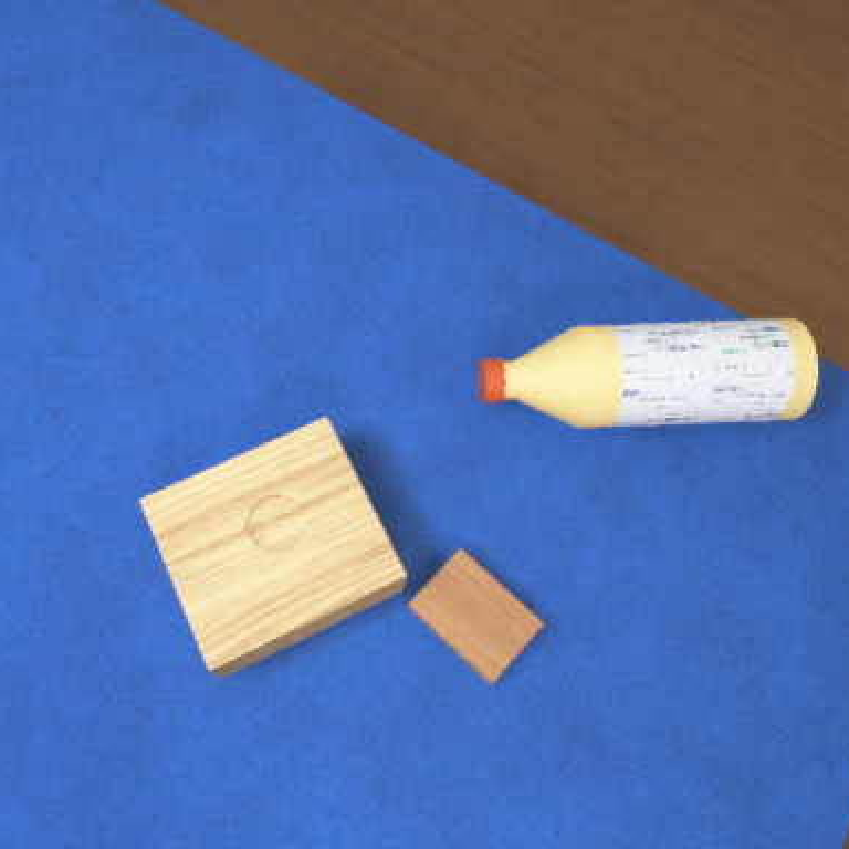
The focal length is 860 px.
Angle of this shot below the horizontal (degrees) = 69°
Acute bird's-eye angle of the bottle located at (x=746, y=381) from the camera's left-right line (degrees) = 4°
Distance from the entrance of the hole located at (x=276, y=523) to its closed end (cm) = 0.5 centimeters
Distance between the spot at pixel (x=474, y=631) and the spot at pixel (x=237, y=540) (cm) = 16.0 centimeters
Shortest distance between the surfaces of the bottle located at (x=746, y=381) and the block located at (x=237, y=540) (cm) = 10.3 centimeters
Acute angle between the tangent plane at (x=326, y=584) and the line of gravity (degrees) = 90°
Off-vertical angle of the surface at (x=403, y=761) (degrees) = 90°
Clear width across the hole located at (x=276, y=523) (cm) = 3.7 centimeters
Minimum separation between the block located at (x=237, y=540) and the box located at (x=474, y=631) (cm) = 1.0 centimeters
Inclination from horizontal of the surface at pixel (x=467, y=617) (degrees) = 0°
